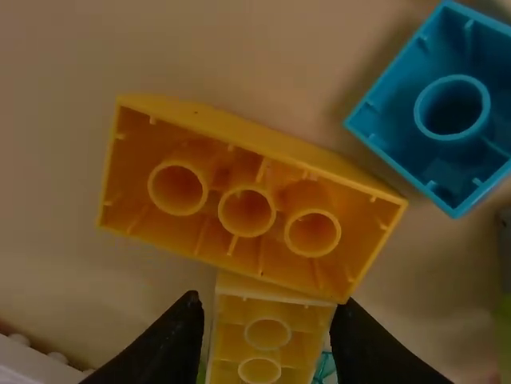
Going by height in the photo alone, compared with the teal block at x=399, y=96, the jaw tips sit lower.
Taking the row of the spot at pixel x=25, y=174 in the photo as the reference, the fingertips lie below it.
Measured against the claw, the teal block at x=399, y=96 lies right.
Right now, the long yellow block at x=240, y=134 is 55 millimeters from the gripper tips.
